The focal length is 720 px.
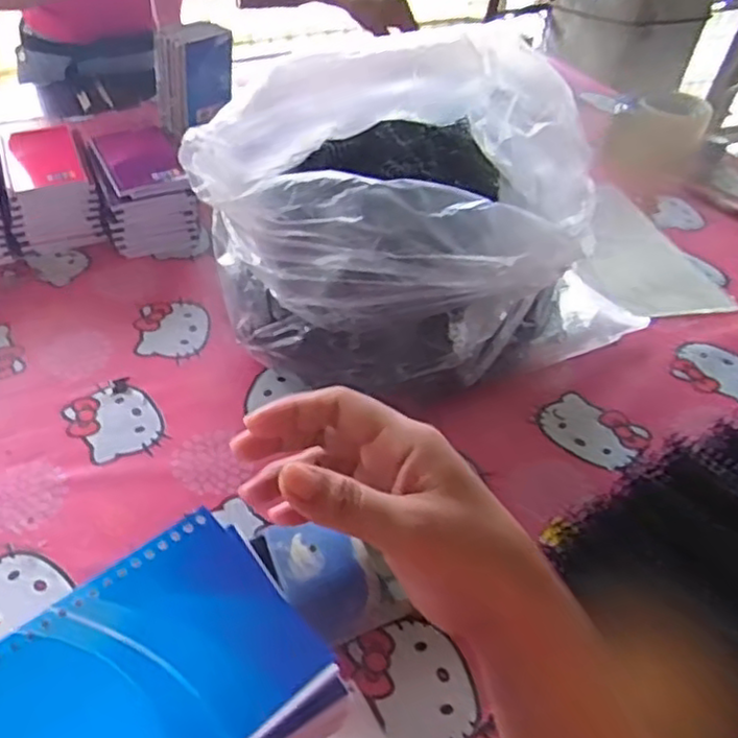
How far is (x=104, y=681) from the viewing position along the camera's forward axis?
0.818 ft

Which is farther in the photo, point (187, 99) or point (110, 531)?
point (187, 99)

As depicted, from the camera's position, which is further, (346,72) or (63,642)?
(346,72)

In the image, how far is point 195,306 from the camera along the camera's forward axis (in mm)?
706

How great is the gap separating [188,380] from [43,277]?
0.22 metres

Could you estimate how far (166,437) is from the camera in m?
0.58

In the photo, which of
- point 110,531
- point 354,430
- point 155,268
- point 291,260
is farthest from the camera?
point 155,268

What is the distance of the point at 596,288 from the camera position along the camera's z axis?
31.45 inches

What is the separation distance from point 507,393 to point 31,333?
44.5cm

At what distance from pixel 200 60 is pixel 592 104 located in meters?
0.69

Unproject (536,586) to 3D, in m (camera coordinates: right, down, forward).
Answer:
(0.063, 0.084, 0.311)

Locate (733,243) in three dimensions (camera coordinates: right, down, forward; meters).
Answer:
(0.417, -0.153, 0.908)

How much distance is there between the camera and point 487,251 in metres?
0.60

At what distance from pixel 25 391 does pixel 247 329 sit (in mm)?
204

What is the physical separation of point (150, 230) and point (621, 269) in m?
0.50

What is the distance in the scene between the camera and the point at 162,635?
26.4 centimetres

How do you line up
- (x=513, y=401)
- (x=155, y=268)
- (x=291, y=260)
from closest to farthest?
(x=291, y=260) < (x=513, y=401) < (x=155, y=268)

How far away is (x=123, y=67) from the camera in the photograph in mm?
1046

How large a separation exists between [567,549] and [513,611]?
0.27m

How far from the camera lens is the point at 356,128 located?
0.65m

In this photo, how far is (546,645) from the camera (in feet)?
1.03

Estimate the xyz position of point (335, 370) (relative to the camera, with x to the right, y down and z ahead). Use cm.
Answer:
(-3.1, -0.1, 61.5)

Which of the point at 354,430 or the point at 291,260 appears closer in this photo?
the point at 354,430
